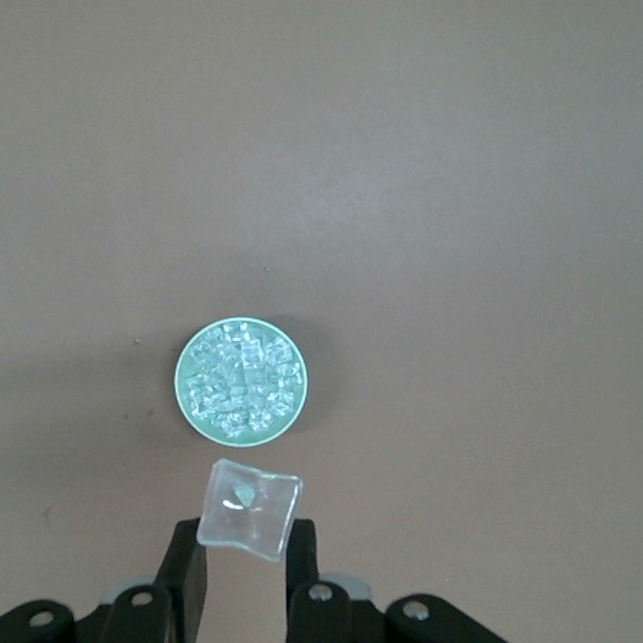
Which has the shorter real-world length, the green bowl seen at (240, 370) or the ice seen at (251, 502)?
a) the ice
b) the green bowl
a)
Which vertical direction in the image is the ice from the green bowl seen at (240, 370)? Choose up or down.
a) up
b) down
b)
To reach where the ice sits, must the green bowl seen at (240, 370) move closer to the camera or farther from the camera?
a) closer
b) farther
a)
